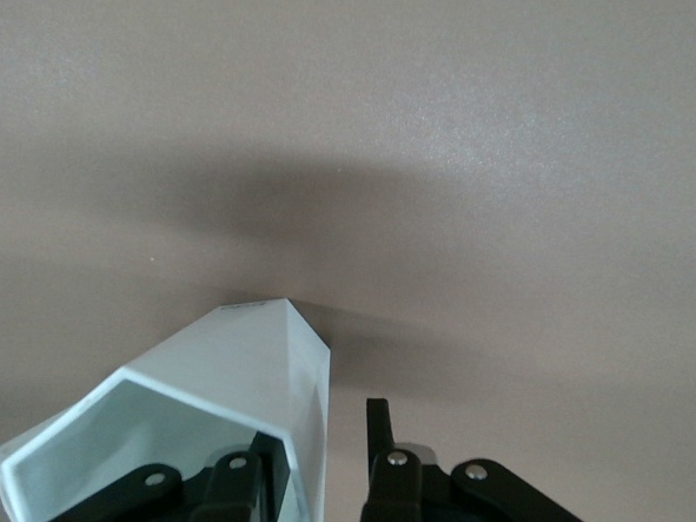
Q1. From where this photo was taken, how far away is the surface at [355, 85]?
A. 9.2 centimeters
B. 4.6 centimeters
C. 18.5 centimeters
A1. C

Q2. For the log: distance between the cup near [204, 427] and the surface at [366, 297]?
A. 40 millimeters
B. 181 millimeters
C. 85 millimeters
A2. C

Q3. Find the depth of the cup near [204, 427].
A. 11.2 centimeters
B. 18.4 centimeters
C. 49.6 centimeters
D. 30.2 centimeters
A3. B

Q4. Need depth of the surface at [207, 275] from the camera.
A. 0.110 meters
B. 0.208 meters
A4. B

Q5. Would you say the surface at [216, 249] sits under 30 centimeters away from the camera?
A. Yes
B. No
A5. A

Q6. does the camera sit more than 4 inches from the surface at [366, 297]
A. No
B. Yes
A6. B

